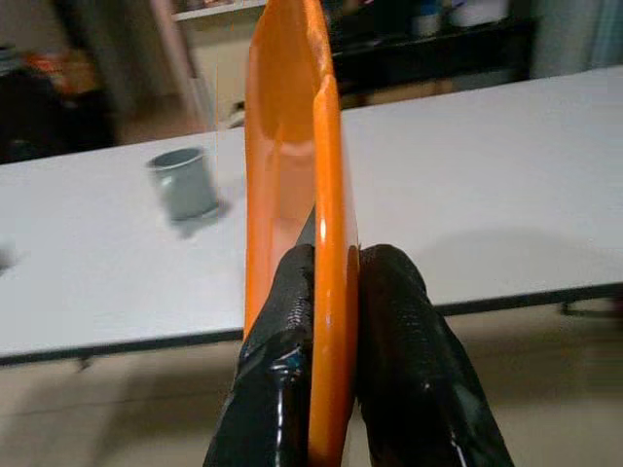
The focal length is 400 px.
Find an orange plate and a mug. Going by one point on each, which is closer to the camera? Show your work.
Orange plate: at (297, 169), depth ≈ 17.1 cm
Mug: at (180, 174), depth ≈ 49.8 cm
Compare the depths: 17.1 < 49.8
Closer: orange plate
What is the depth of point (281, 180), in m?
0.185
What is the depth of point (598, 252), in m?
0.346
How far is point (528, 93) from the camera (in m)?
0.864
